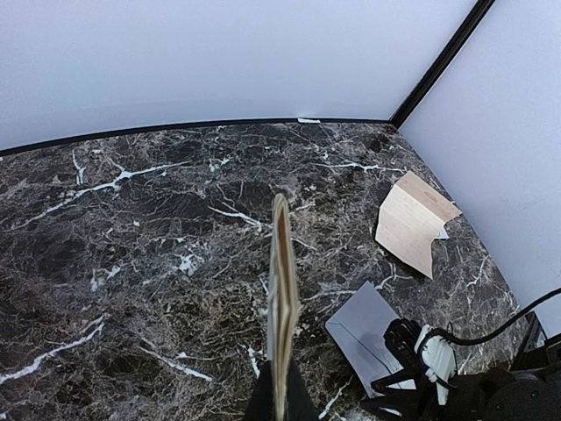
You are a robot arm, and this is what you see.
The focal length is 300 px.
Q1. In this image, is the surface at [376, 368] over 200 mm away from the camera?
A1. yes

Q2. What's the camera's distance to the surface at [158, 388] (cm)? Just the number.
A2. 25.9

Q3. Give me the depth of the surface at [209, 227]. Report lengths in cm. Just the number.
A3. 39.9

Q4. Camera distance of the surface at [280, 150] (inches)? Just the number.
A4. 21.6

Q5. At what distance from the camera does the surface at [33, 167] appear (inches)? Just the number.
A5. 13.3

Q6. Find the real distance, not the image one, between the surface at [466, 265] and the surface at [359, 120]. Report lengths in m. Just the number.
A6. 0.455

